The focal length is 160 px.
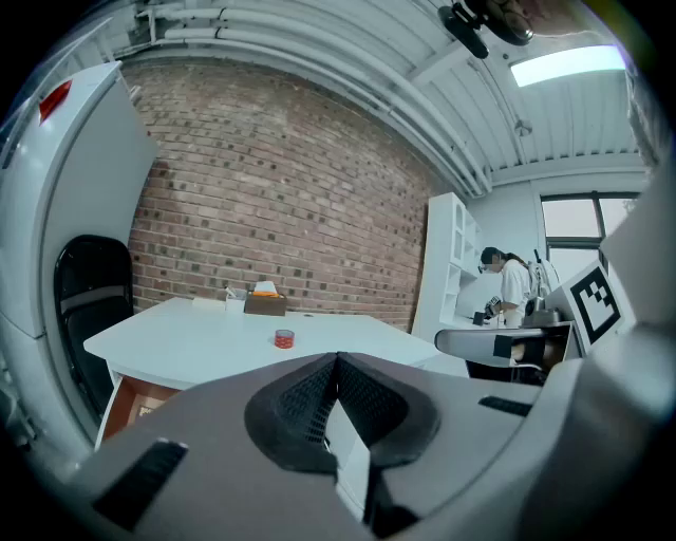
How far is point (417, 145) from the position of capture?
1.386 meters

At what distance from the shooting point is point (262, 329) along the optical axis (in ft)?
1.883

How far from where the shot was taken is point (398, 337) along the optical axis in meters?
0.758

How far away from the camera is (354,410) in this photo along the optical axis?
82 millimetres

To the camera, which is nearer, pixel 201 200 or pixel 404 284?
pixel 201 200

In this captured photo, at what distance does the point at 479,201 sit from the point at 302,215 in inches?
104.44

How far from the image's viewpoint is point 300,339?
1.855 ft

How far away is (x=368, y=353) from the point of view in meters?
0.541

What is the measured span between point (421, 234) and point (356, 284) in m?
0.904

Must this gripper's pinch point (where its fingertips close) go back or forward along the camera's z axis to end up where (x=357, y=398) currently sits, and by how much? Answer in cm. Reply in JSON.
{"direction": "back", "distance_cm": 2.8}

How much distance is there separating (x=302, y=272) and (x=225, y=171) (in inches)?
28.90

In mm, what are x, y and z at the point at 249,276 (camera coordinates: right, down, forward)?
(-486, 22, 801)

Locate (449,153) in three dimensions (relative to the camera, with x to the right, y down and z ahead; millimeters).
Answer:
(1207, -1299, 1297)

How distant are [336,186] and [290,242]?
0.497 meters

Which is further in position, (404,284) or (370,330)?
(404,284)

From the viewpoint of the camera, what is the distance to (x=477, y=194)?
181.1 centimetres

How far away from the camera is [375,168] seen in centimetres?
114.9

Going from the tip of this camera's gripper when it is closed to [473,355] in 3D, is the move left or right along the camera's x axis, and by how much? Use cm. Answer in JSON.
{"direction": "right", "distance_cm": 12.3}

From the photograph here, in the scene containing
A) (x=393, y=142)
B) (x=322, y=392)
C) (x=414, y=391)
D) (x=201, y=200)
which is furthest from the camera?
(x=393, y=142)

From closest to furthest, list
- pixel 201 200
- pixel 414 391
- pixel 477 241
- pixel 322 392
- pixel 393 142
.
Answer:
pixel 414 391, pixel 322 392, pixel 201 200, pixel 393 142, pixel 477 241

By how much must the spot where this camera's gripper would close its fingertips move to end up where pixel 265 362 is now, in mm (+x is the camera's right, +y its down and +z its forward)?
(-203, 188, 258)

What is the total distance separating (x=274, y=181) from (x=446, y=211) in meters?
1.420

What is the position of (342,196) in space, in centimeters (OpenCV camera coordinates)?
(2.5, -52.3, 102.9)

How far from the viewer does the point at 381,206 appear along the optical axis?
47.15 inches

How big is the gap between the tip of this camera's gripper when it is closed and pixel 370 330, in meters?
0.773

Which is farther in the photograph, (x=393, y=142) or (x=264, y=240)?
(x=393, y=142)

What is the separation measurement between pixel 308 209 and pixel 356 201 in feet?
1.209
